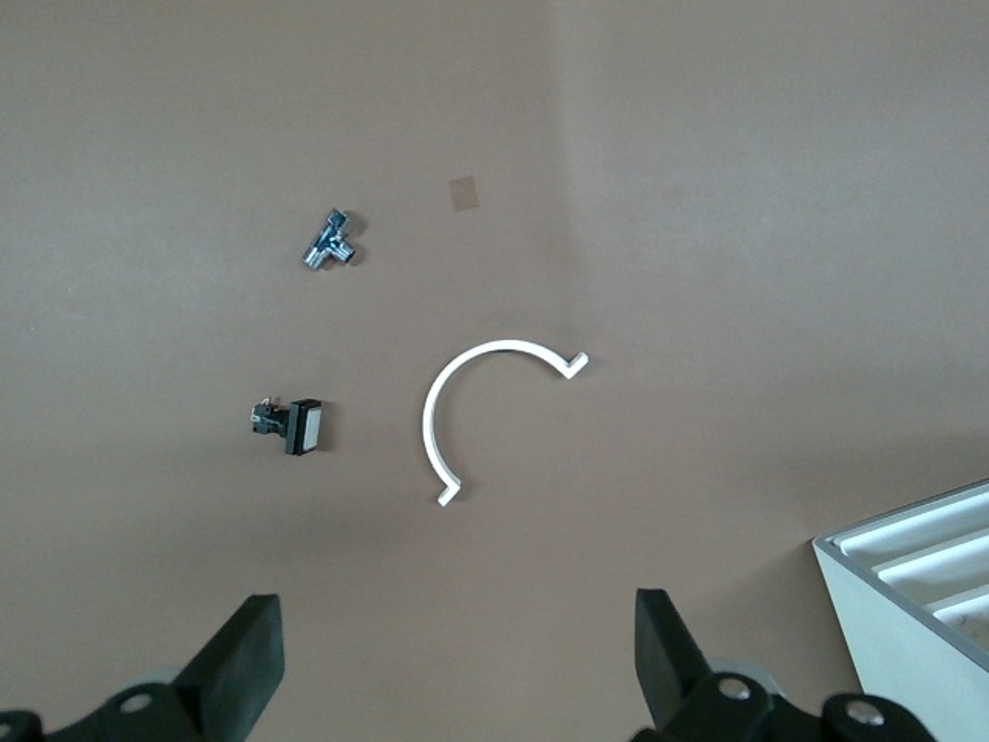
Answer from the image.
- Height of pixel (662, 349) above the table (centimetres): 0.0
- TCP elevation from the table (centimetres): 42.0
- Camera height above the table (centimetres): 57.6
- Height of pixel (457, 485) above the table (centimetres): 2.1
